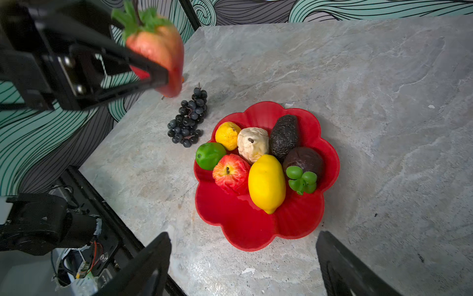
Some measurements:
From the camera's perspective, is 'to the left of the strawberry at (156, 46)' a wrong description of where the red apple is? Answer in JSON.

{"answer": "yes"}

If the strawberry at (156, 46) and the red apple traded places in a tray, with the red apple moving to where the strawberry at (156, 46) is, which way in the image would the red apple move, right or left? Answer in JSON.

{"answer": "left"}

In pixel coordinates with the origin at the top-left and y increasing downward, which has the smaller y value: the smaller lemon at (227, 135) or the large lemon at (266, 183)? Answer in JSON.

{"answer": "the smaller lemon"}

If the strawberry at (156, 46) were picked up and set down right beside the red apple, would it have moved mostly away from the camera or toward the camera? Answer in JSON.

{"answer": "away from the camera"}

